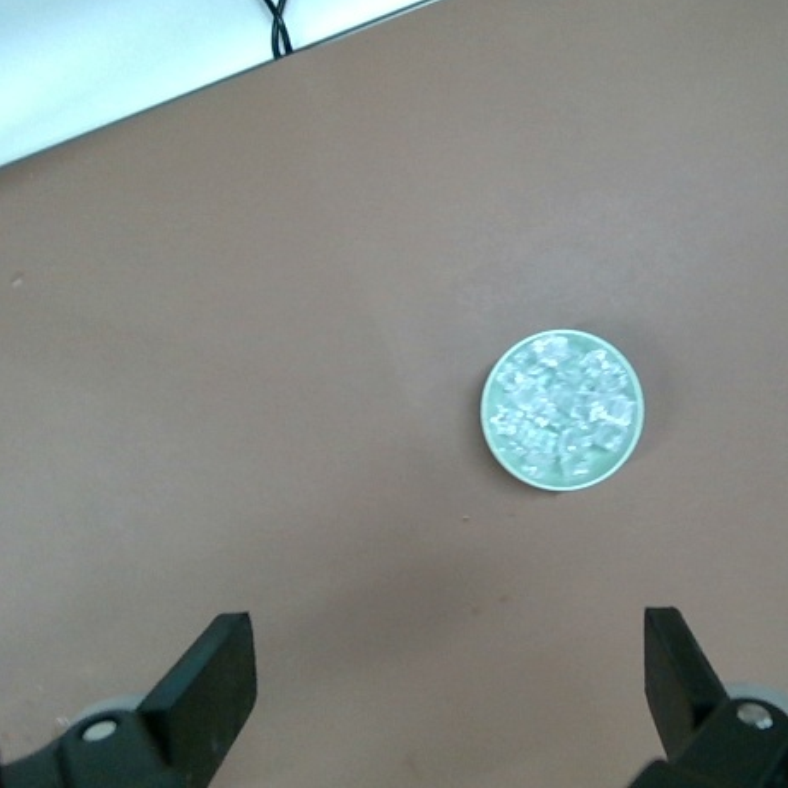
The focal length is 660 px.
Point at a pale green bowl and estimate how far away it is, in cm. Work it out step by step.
Location: (605, 462)
Edges: (505, 467), (620, 353)
Size in the image = √((620 − 505)² + (467 − 353)²) = 162 px
Real size ≈ 13.6 cm
Depth = focal length × real size ÷ size in the image = 660 × 13.6 ÷ 162 = 55.4 cm
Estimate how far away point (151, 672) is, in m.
0.601
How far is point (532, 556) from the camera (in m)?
0.606
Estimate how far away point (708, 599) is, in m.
0.609
